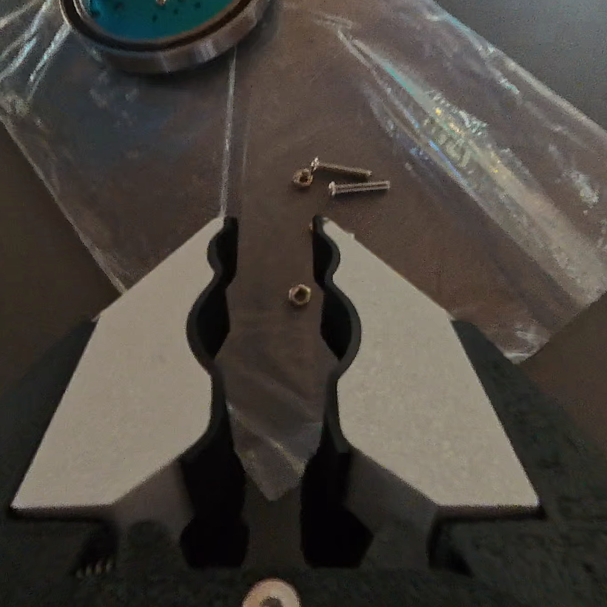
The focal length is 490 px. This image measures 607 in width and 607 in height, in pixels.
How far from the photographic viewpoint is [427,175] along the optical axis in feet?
0.589

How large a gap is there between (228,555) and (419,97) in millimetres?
175

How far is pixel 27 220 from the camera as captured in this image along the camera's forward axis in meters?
0.188

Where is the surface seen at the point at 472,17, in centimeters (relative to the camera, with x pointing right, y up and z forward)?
(7.0, 11.9, 19.9)

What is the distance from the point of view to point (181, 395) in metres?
0.079

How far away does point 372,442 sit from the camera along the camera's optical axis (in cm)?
7.3

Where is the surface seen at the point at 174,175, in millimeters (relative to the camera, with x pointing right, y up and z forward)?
(-51, 51, 188)

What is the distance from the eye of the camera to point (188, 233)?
18.1 cm

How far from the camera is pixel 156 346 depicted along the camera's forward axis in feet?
0.289

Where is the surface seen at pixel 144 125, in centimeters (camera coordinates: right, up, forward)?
(-6.7, 7.5, 19.7)

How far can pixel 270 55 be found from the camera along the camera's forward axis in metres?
0.202

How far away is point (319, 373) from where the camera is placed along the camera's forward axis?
0.162 metres

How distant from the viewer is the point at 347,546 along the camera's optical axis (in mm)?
147
